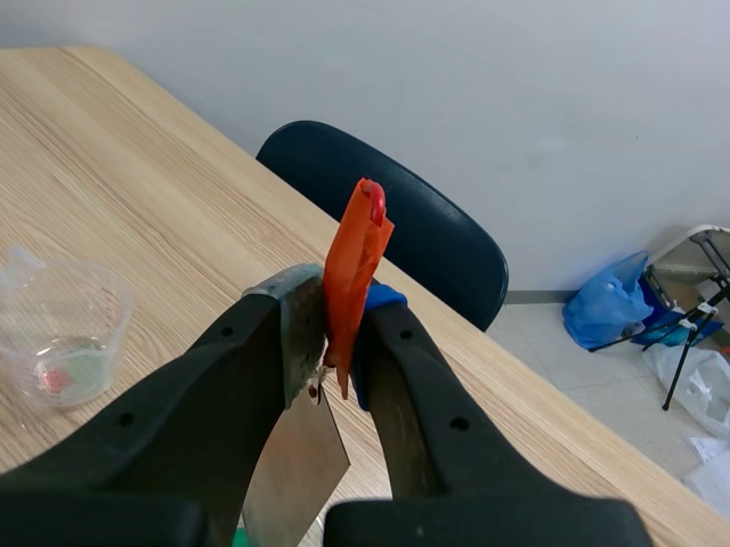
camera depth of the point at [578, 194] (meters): 1.479
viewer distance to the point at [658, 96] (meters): 1.250
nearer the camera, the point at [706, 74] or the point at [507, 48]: point at [507, 48]
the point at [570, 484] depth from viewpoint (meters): 0.471
